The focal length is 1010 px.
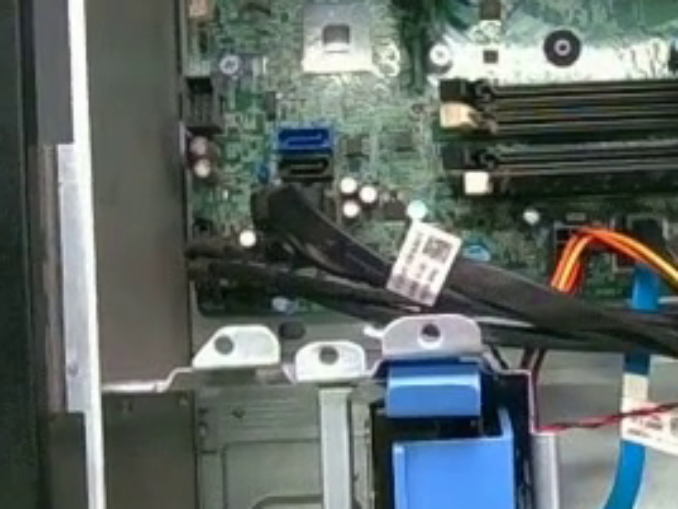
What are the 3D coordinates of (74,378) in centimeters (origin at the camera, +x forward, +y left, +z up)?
(17.0, 4.3, -2.1)

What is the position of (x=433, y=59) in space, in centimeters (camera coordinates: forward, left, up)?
(32.1, -3.0, 6.1)

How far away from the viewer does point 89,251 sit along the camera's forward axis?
17.3 cm

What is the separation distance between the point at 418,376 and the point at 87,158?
0.217 ft

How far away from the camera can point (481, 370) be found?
0.579 ft

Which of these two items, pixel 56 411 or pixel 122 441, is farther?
pixel 122 441

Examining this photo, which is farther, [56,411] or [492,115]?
[492,115]

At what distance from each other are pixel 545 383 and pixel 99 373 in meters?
0.189

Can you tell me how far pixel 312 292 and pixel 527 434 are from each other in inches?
3.81

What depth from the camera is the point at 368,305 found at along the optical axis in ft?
0.857

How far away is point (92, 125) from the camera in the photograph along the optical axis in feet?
0.584

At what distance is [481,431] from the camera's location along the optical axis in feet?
0.595

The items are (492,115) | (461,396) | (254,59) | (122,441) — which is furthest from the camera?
(254,59)

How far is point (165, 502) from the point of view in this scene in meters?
0.289

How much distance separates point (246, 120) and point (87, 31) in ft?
0.489

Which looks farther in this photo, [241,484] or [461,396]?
[241,484]

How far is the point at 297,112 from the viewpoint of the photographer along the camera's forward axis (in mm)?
326

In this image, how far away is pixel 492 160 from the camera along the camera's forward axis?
303mm

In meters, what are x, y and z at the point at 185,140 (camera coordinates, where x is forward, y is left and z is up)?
(0.316, 0.046, 0.034)

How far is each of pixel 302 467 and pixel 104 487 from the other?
0.532ft

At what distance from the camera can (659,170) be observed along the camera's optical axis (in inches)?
11.27

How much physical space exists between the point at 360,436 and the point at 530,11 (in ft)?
0.616

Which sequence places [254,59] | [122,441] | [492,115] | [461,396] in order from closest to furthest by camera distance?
1. [461,396]
2. [122,441]
3. [492,115]
4. [254,59]
